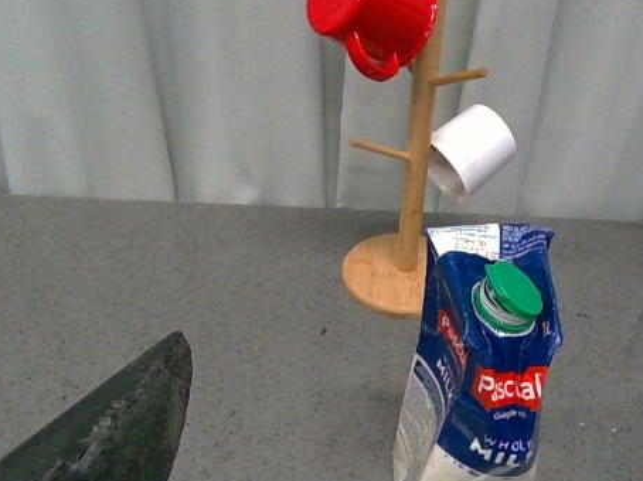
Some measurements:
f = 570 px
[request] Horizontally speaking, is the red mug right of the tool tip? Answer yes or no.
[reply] No.
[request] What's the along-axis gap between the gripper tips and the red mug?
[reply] Approximately 0.329 metres.
